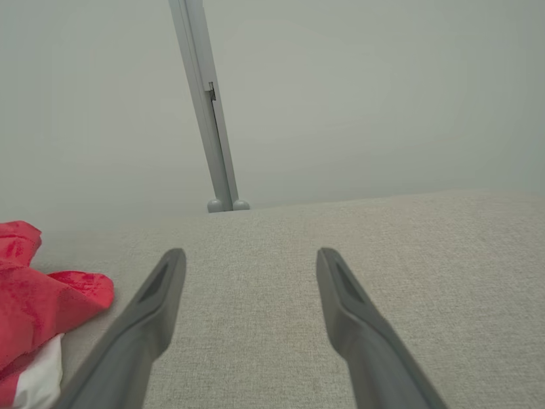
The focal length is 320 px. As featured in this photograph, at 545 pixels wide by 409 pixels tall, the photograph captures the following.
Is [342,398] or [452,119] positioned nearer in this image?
[342,398]

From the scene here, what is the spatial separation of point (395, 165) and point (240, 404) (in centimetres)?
61.3

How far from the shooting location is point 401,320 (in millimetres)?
254

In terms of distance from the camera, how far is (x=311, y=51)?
2.005 feet

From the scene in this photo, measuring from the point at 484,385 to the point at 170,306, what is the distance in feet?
0.722

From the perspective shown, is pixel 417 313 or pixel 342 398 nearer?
pixel 342 398

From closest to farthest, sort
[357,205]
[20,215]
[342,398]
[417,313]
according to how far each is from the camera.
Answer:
[342,398]
[417,313]
[357,205]
[20,215]

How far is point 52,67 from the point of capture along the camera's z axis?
2.116ft

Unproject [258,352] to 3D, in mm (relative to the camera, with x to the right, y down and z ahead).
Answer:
(-11, 111, 236)

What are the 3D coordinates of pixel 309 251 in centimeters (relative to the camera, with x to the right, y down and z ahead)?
(3.9, 5.0, 34.4)

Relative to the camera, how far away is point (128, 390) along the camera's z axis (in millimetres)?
59

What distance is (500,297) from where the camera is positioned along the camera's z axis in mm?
268

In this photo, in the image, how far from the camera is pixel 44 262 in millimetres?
382

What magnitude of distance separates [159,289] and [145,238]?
0.355 metres

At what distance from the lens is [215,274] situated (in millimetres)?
321

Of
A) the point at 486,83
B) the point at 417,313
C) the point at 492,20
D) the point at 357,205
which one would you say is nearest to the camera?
the point at 417,313

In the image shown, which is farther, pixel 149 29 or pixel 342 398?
pixel 149 29

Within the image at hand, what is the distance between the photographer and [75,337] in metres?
0.261

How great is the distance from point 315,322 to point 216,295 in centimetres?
9.4

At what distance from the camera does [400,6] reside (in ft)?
1.884

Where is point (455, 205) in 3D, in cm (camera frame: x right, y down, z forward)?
(22.2, 0.2, 41.5)

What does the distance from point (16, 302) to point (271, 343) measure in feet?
0.642

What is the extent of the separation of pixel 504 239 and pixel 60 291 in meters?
0.413
